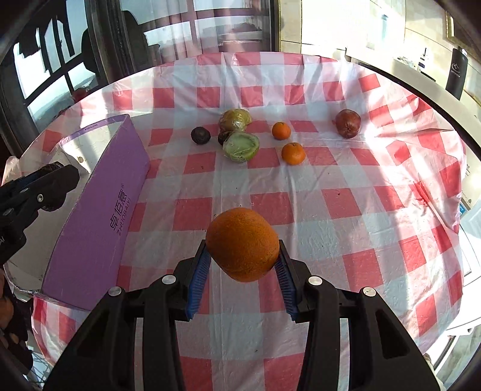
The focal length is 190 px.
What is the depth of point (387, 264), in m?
0.188
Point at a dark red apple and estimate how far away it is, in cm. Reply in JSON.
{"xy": [348, 120], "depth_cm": 32.1}
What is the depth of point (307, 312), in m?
0.062
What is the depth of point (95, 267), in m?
0.148
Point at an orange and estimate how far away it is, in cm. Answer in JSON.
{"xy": [241, 242], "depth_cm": 9.1}
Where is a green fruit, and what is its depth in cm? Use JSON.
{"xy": [241, 147], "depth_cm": 30.0}
